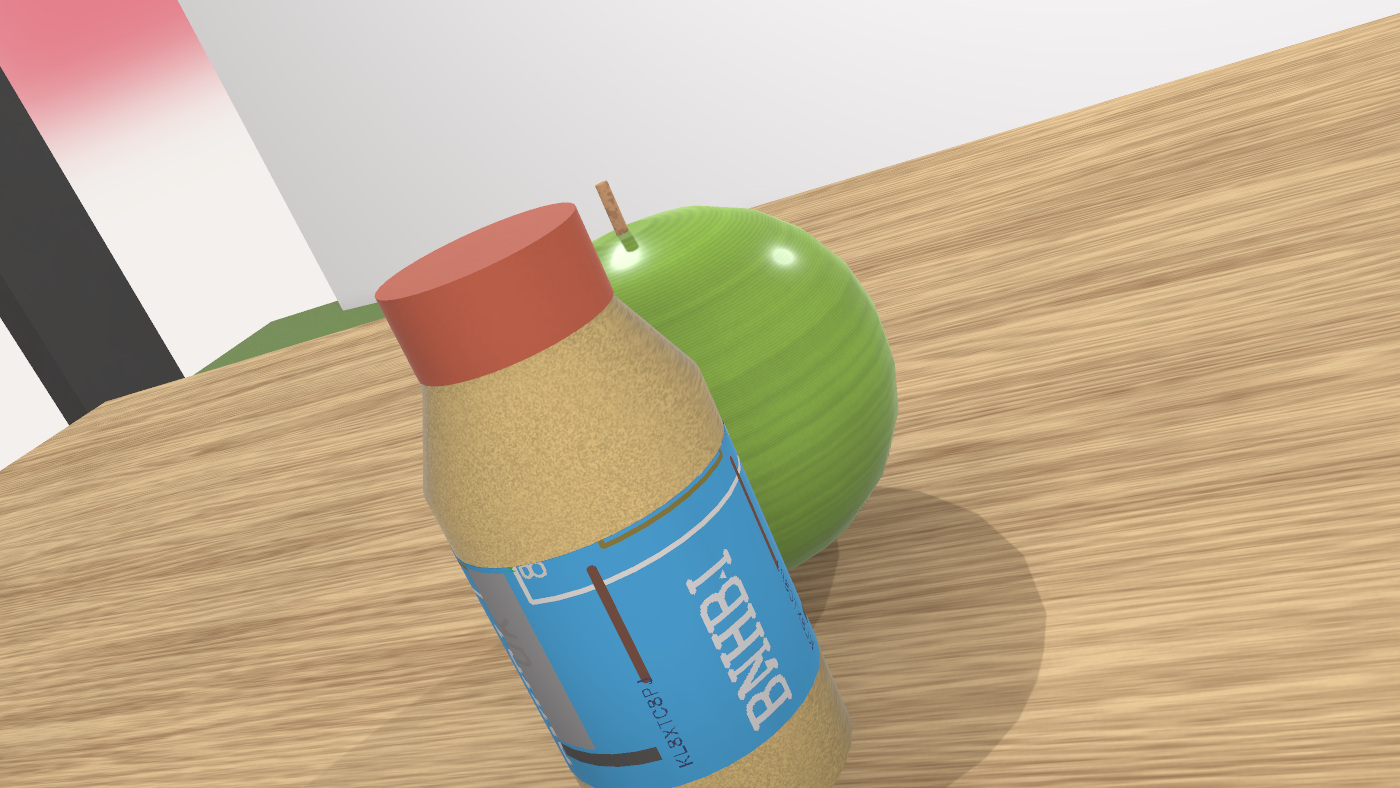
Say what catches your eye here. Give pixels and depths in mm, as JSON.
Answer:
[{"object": "bottle", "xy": [608, 520], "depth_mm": 163}]

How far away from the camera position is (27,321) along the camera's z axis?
1.886 meters

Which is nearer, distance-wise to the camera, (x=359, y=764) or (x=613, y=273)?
(x=613, y=273)

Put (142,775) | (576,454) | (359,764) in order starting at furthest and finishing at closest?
(142,775)
(359,764)
(576,454)

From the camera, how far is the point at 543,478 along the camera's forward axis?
0.529 ft

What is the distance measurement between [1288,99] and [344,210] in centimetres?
559.9

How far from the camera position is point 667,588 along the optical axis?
0.552 feet

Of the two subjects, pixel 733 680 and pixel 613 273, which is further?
pixel 613 273

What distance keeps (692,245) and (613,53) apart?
14.709ft

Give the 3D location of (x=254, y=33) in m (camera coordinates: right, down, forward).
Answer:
(-1.908, -1.544, 5.360)

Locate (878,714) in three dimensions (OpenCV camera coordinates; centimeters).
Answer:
(2.8, 5.1, 19.9)

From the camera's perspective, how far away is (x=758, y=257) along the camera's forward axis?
22.3 cm

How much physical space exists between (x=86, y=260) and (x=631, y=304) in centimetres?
202.8

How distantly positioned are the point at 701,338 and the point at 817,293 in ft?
0.082

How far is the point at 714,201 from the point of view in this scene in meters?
4.642

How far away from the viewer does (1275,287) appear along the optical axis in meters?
0.279

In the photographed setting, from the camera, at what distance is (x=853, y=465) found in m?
0.225

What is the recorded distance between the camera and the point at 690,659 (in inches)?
6.76
